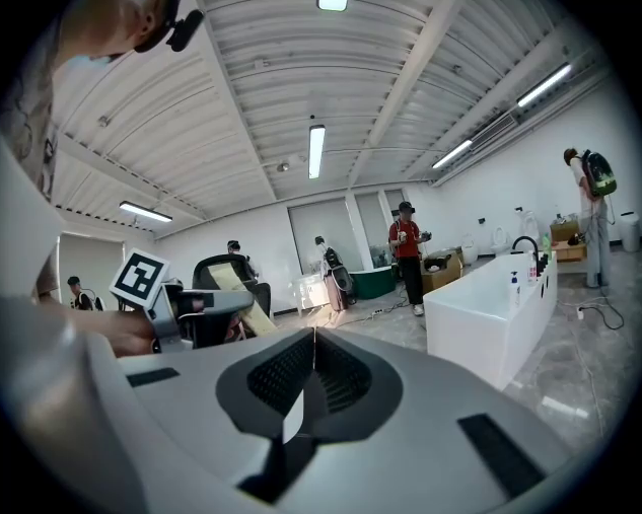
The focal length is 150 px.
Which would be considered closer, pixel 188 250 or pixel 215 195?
pixel 215 195

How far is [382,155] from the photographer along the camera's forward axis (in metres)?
2.826

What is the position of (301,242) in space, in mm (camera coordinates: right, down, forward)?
(-476, -350, 3737)

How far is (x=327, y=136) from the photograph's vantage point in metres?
2.079

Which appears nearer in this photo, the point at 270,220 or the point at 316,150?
the point at 316,150

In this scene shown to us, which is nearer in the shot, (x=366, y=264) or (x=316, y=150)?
(x=316, y=150)

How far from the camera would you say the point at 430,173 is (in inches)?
143.59

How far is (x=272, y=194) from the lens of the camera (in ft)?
10.317

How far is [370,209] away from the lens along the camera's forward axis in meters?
4.040

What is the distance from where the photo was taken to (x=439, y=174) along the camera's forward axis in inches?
144.67

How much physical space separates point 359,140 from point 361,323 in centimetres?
308.7

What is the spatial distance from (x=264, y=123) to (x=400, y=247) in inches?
97.93

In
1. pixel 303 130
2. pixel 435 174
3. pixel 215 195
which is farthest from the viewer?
pixel 435 174

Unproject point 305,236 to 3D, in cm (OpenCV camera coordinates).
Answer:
(-37.8, -50.5, 376.4)

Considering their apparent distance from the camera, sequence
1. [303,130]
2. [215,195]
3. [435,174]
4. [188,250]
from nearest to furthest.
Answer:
[303,130] → [215,195] → [188,250] → [435,174]

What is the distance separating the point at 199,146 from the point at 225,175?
0.849 meters

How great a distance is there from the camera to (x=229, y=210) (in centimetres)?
342.7

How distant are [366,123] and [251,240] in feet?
11.148

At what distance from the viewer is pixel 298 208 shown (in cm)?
379.1

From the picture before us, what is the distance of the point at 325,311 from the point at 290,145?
308.2 centimetres

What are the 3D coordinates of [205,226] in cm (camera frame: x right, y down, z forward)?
(-302.1, -78.9, 339.9)

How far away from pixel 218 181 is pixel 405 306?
3.984m

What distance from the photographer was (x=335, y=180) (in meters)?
3.690
